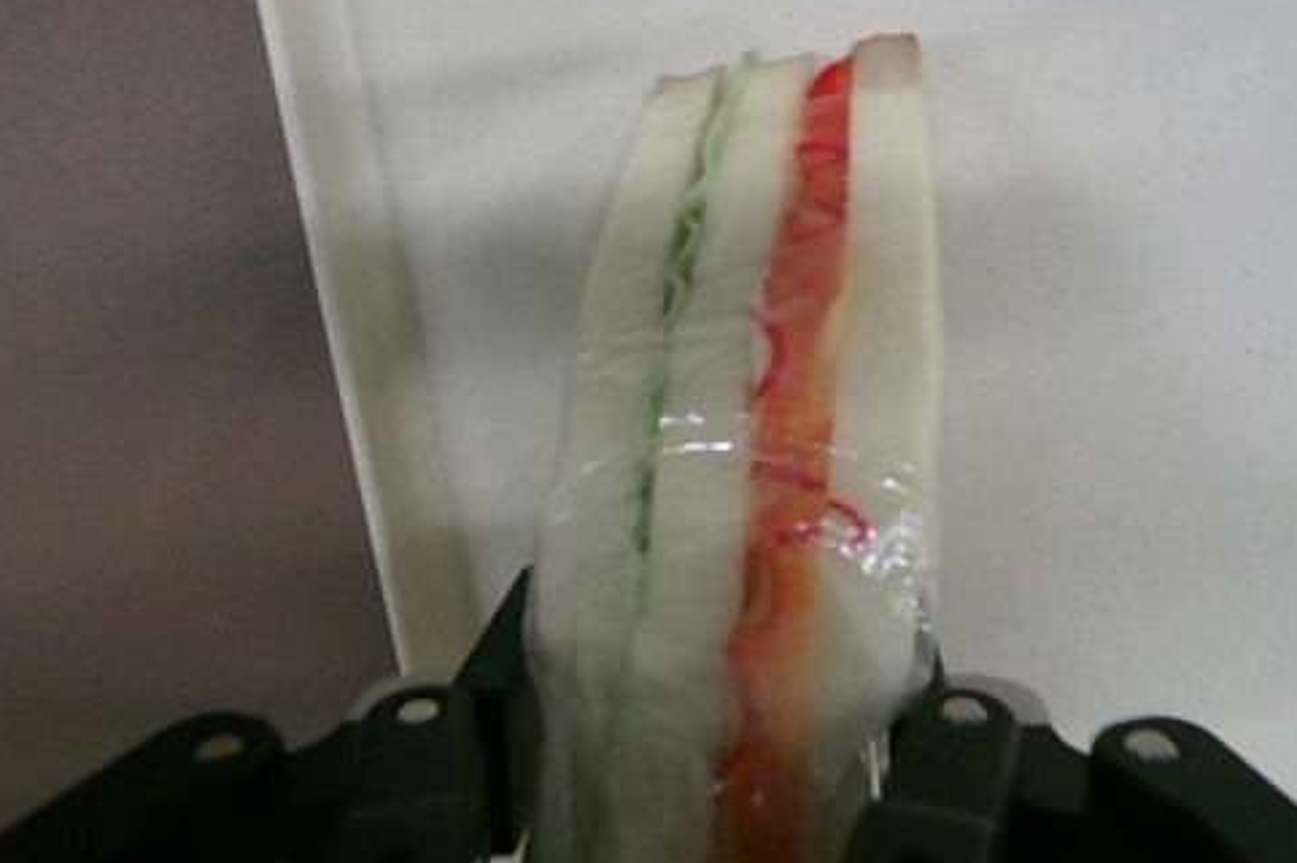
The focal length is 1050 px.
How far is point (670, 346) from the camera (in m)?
0.134
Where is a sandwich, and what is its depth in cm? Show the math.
Location: (740, 511)
Endpoints: (556, 471), (936, 478)
Size in pixels = √((936 - 556)² + (478 - 471)²) = 380 px
Real size ≈ 4.6 cm
Depth = focal length · real size / size in pixels = 1050 · 4.6 / 380 = 12.7 cm
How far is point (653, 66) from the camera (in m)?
0.187
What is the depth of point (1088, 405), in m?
0.191
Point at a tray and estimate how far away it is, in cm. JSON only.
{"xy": [1225, 25], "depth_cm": 17.8}
